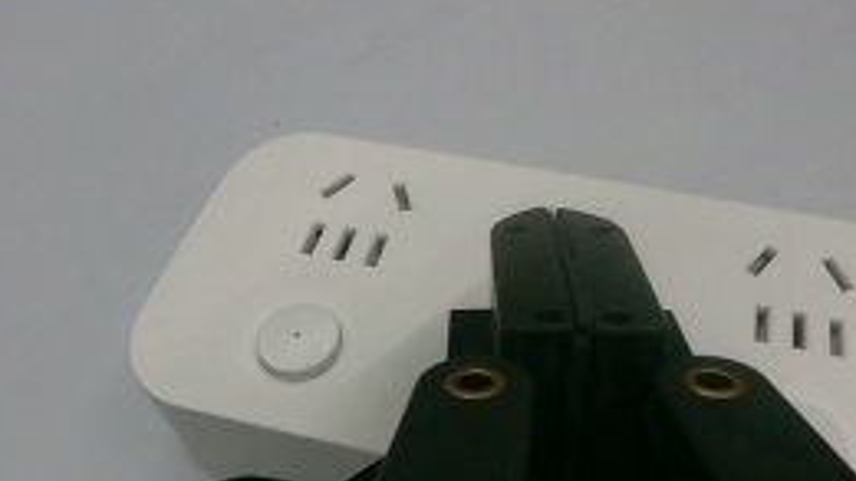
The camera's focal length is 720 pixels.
Question: Is the round button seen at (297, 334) narrow enough to grasp if the fingers open to 3 cm? Write 1 for yes and 0 for no.
Answer: 1

Question: answer left or right: which way must the round button move to be horizontally centred in the image?
Answer: right

